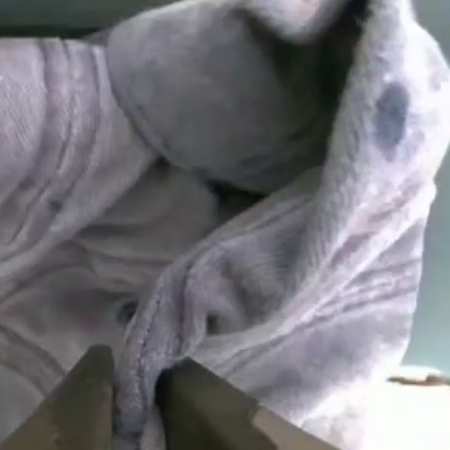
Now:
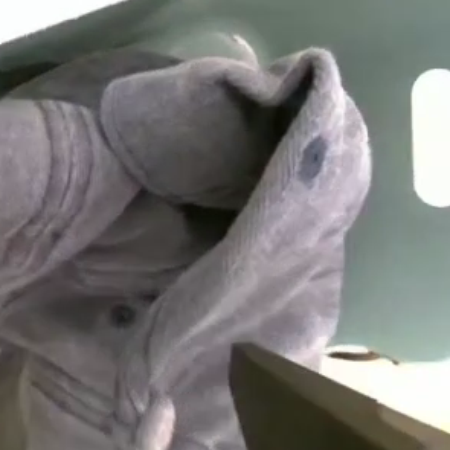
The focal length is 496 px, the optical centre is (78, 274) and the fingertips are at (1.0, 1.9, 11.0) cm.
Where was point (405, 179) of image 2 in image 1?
out of view
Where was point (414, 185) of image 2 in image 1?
out of view
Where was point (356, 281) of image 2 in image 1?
[431, 300]
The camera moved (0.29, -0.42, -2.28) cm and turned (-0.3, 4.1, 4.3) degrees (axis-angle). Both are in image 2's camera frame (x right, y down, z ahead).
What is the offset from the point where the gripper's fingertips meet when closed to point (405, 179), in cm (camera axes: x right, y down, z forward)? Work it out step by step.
In image 1: out of view, so can't triangulate
Estimated depth: about 23.8 cm
Right of the camera: about 15.9 cm
Down from the camera: about -4.6 cm
From the fingertips = (right, down, depth) - fingertips = (15.9, -4.6, 23.8) - (1.0, 1.9, 11.0) = (14.9, -6.5, 12.8) cm
If I closed now, would that point be between the fingertips? no
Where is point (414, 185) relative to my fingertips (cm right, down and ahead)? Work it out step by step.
In image 1: out of view, so can't triangulate
Estimated depth: about 23.6 cm
Right of the camera: about 16.2 cm
Down from the camera: about -4.3 cm
From the fingertips = (right, down, depth) - fingertips = (16.2, -4.3, 23.6) - (1.0, 1.9, 11.0) = (15.2, -6.2, 12.6) cm
If I closed now, would that point be between the fingertips? no
